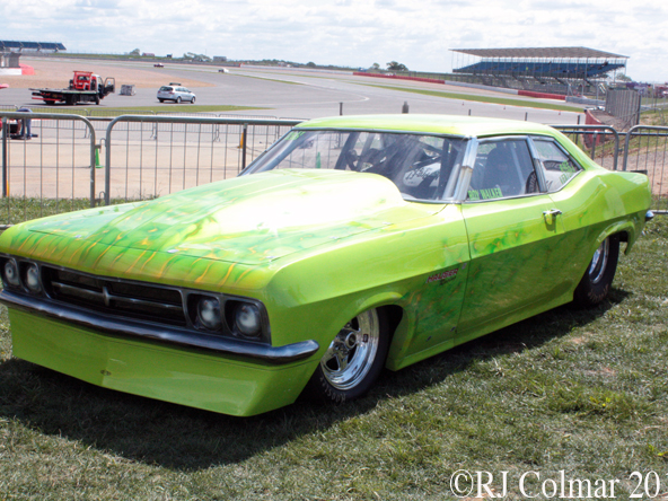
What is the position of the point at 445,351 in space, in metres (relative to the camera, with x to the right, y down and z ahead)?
(0.67, 0.61, 4.28)

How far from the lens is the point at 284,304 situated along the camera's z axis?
283 centimetres

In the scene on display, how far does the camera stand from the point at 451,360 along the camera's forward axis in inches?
165

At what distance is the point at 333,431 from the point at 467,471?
623 millimetres

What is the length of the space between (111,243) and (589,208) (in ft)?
10.5

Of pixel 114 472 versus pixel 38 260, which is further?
pixel 38 260

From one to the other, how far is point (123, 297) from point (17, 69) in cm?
6166

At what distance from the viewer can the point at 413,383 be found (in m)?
3.80

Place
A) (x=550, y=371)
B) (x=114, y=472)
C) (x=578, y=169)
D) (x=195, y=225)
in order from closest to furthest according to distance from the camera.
(x=114, y=472), (x=195, y=225), (x=550, y=371), (x=578, y=169)

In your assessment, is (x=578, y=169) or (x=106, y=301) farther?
(x=578, y=169)

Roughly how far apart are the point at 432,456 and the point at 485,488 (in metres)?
0.28

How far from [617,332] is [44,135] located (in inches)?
718

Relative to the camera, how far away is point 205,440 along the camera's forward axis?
3053mm

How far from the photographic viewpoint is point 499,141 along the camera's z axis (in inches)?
171

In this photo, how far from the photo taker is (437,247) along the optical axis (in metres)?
3.56

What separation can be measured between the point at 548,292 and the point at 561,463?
1.78 meters

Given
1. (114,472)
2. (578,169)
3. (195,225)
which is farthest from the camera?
(578,169)

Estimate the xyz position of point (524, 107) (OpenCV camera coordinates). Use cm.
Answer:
(1423, -1068, 5324)

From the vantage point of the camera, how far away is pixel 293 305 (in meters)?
2.85

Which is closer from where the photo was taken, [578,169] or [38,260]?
[38,260]

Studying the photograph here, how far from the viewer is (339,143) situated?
4381 mm

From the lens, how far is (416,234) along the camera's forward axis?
349 centimetres

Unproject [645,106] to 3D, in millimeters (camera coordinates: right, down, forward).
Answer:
(17141, -7907, 39238)
